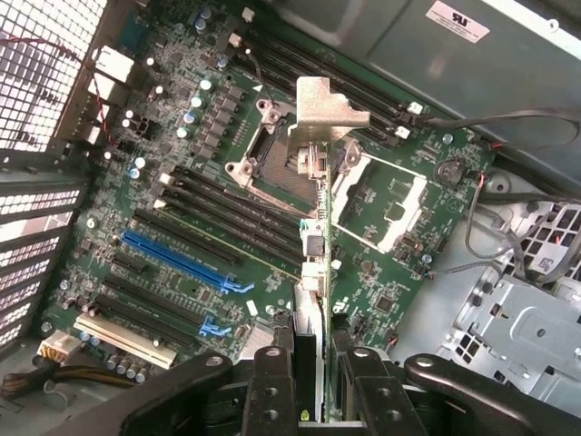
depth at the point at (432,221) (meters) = 0.302
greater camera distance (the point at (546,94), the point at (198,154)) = point at (198,154)
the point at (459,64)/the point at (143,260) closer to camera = point at (459,64)
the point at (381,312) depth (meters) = 0.312
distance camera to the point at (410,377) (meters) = 0.099
